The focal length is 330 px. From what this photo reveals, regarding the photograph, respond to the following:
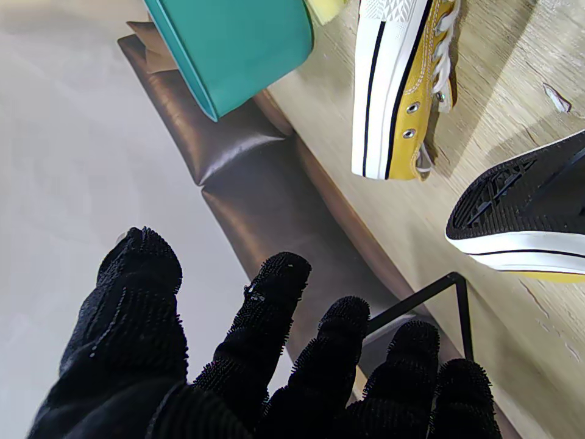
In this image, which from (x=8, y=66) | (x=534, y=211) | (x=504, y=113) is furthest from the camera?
(x=8, y=66)

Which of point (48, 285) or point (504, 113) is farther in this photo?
point (48, 285)

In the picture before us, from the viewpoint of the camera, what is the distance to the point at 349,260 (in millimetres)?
576

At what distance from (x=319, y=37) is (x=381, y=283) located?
0.370 metres

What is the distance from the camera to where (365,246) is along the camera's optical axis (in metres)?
0.581

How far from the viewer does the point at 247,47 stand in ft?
1.228

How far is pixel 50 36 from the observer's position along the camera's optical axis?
2.488 ft

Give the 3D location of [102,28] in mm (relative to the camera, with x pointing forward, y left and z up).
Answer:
(778, 450, 450)

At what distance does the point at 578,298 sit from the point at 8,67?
1.043 m

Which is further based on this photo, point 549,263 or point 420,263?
point 420,263

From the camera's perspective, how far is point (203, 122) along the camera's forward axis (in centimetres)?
70.7

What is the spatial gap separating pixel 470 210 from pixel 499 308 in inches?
6.98

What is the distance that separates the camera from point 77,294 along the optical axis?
562mm

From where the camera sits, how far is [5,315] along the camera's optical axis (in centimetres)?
54.2

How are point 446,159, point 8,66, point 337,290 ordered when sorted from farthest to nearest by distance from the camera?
point 8,66
point 337,290
point 446,159

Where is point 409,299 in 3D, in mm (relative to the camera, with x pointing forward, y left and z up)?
(369, -128, -88)

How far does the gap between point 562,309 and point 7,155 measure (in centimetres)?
90.3

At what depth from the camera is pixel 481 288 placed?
350 mm

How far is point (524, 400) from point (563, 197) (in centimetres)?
36.1

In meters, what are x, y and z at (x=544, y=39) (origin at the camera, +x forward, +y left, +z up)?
(0.180, -0.129, 0.092)

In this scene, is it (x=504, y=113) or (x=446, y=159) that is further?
(x=446, y=159)

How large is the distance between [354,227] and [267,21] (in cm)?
35.3

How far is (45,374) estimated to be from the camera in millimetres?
513
